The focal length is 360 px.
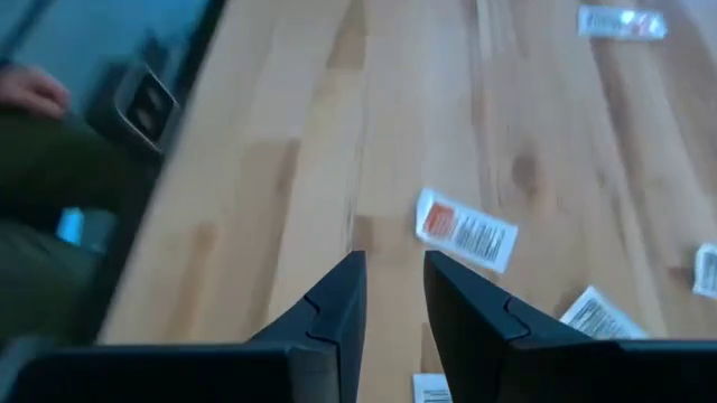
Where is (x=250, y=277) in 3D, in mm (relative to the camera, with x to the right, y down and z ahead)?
(-71, 46, 224)

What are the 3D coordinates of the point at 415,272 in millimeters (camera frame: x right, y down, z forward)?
(30, 43, 223)

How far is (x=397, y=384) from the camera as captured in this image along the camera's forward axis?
198 mm

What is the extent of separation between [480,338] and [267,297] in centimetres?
17.5

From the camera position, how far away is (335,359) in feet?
0.189

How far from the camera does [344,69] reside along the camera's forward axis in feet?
0.955

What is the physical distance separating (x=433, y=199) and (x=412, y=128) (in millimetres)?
58

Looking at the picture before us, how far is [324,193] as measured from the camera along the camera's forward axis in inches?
9.72

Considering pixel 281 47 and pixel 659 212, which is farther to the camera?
pixel 281 47

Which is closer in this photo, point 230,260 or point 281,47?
point 230,260

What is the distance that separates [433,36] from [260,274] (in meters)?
0.233

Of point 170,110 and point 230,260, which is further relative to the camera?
point 170,110

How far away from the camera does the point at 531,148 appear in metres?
0.253

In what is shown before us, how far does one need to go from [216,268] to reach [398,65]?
0.202m

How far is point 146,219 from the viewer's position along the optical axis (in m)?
0.243

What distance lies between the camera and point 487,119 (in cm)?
26.5

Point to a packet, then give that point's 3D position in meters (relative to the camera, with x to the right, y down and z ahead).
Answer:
(465, 233), at (0.063, 0.020, 0.232)

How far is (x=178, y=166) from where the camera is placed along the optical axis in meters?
0.259
